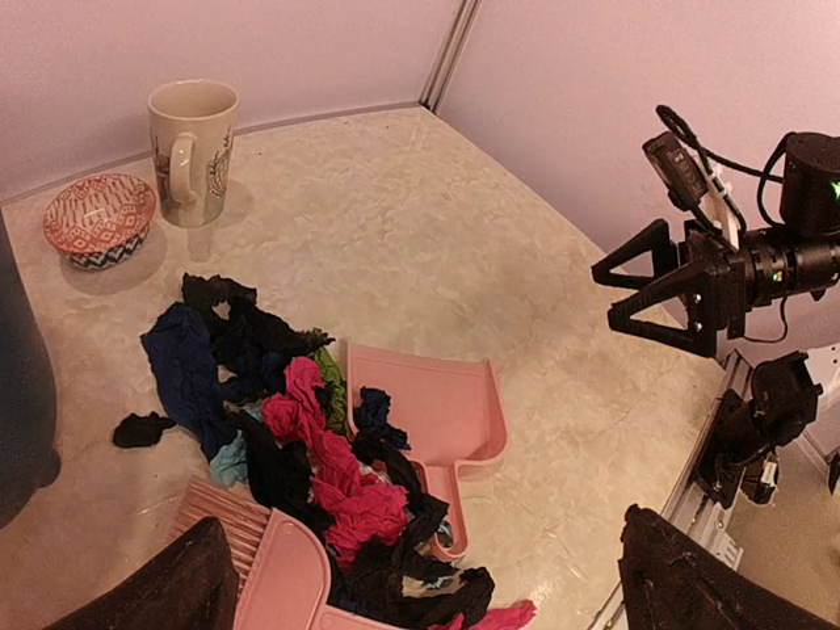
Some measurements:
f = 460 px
Input: If you cut out the pink dustpan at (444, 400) and the beige mug and pasted them in a row keeping their left-to-right order, which would be leftmost, the pink dustpan or the beige mug?
Output: the beige mug
Input: If the arm carries something sideways from the pink dustpan to the beige mug, which direction does it move across the picture, right or left?
Output: left
Input: Plotting raw top-origin pixel (x, y) centers on a standard y-up chart, which point sits nearer the chart's bottom, the beige mug or the pink dustpan?
Output: the beige mug
